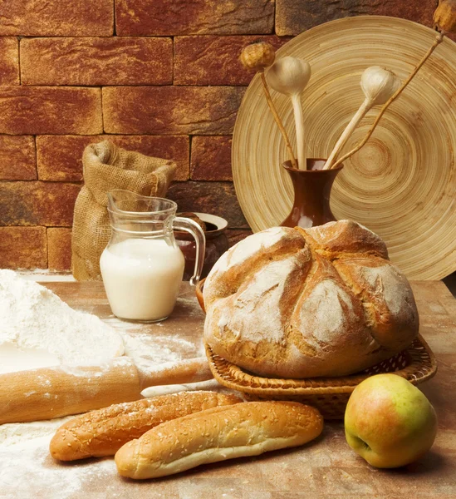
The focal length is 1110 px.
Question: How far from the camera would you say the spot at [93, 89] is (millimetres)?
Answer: 1692 mm, roughly.

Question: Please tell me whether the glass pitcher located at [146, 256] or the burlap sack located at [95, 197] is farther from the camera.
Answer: The burlap sack is the farther one.

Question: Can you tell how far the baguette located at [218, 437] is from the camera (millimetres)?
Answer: About 986 mm.

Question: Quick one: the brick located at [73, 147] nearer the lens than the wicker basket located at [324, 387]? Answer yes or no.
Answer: No

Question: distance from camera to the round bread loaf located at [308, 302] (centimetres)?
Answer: Estimated at 104.2 cm.

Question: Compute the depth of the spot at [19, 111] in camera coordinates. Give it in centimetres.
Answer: I'd say 170.8 cm.

